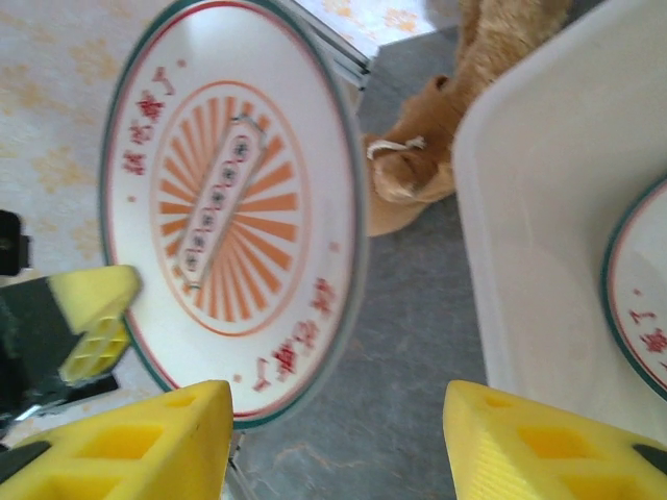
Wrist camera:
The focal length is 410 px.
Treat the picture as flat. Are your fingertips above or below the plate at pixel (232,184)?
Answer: below
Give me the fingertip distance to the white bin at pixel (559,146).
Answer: 22.9cm
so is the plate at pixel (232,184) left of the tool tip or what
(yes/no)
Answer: yes
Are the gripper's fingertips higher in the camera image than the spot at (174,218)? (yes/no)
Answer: no
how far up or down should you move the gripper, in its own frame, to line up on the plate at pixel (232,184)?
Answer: 2.2cm up
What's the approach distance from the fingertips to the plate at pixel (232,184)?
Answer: 9.4cm
